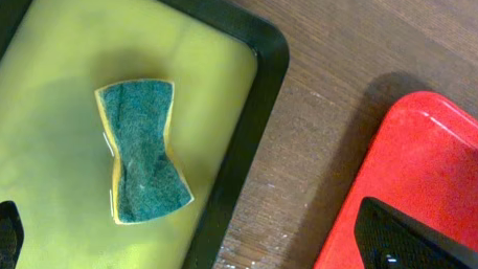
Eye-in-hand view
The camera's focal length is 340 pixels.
Q: How far off is the green sponge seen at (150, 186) from the hand's fingertips?
A: 13.0 cm.
Q: Along the approach direction, how far must the gripper still advance to reach the red tray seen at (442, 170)?
A: 17.7 cm.
Q: What's the horizontal offset of the red tray from the tool tip in this view?
A: Right by 23.0 cm.
